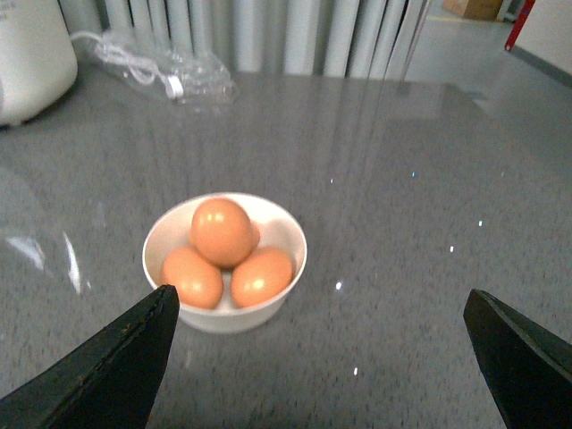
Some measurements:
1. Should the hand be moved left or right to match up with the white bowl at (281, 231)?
Left, as far as I can tell.
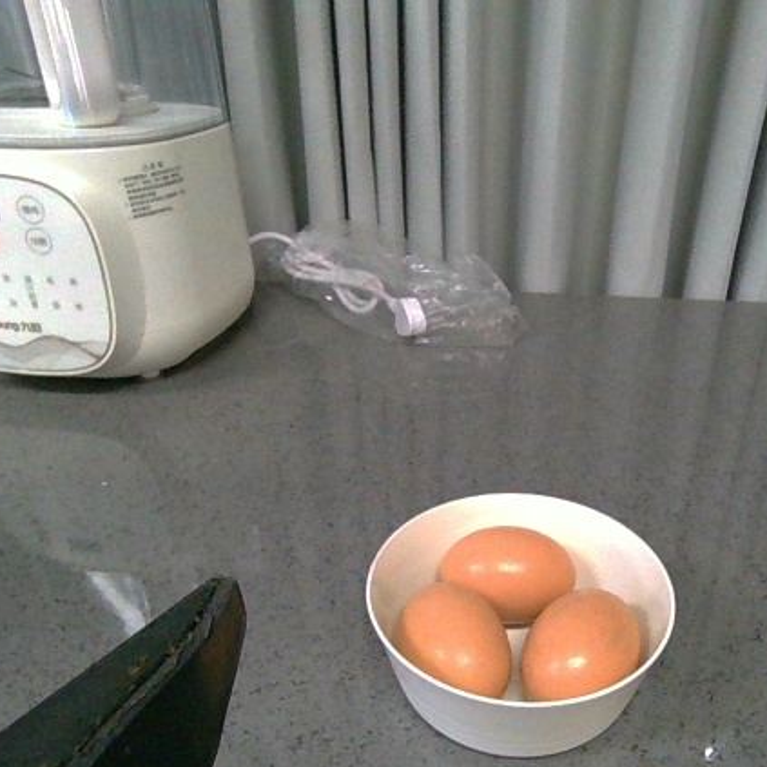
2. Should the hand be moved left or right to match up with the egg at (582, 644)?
Right, as far as I can tell.
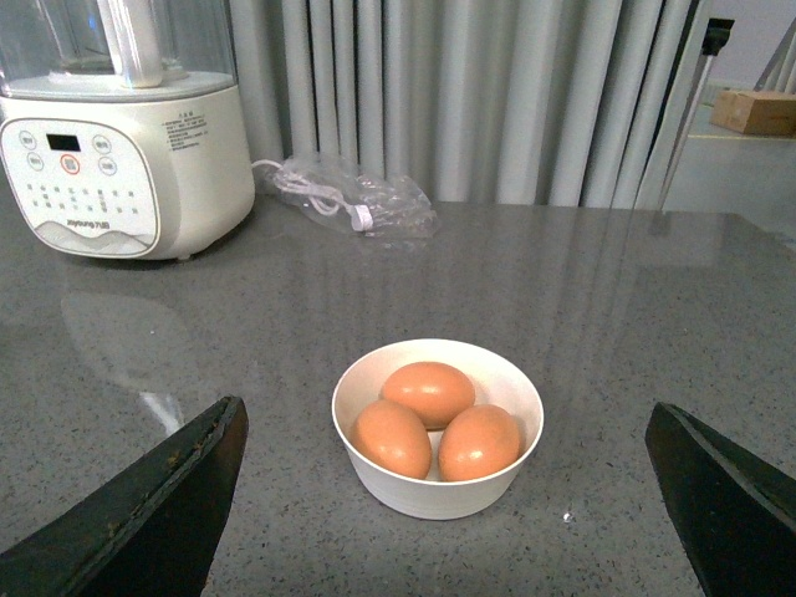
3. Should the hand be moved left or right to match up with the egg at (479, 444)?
Right, as far as I can tell.
